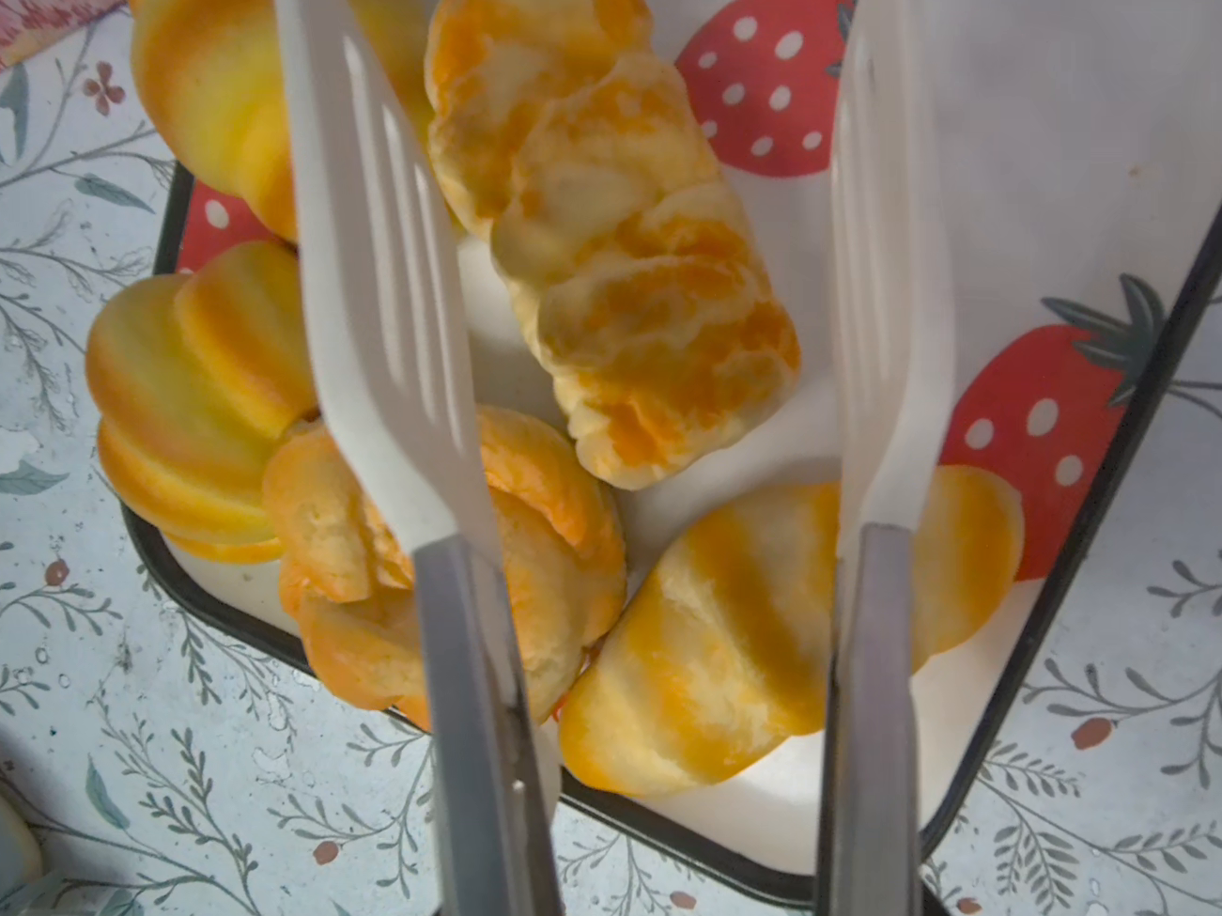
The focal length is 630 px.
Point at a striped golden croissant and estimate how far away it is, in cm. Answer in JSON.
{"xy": [571, 155], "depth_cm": 13.1}
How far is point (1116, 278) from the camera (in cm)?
15.8
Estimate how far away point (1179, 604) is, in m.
0.170
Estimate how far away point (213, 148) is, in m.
0.144
